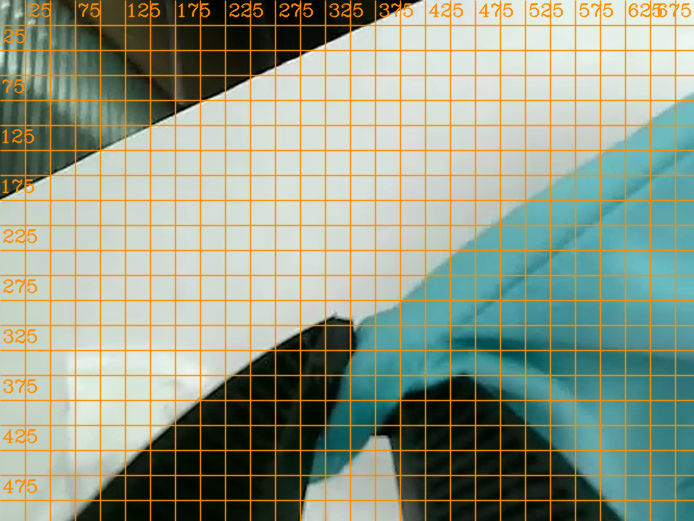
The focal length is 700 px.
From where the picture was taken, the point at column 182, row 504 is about 8.9 cm away.
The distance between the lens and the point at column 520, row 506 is 8.7 cm.
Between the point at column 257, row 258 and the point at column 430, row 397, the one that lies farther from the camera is the point at column 257, row 258.
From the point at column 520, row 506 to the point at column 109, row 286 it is 48.4 cm.
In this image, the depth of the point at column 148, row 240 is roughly 53.6 cm.
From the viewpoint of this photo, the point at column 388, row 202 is 46.4 cm away.
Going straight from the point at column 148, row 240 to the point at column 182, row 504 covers 46.7 cm.
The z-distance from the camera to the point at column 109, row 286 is 53.0 cm.
